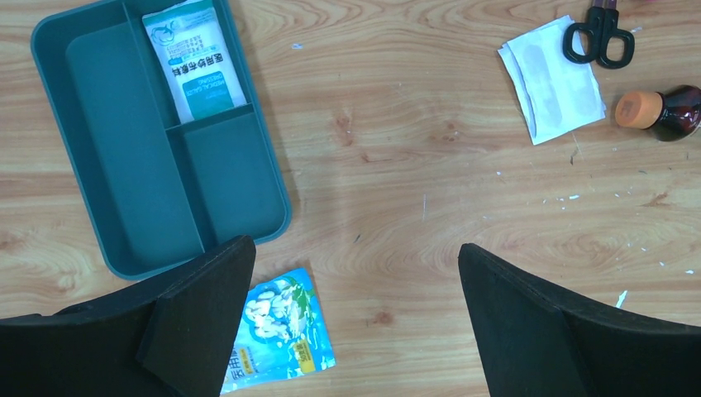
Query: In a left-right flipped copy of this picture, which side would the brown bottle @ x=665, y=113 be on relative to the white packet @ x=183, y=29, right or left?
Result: left
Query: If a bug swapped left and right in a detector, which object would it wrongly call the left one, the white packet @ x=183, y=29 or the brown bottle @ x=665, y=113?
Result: the brown bottle
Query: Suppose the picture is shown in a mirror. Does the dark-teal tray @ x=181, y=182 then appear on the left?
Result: no
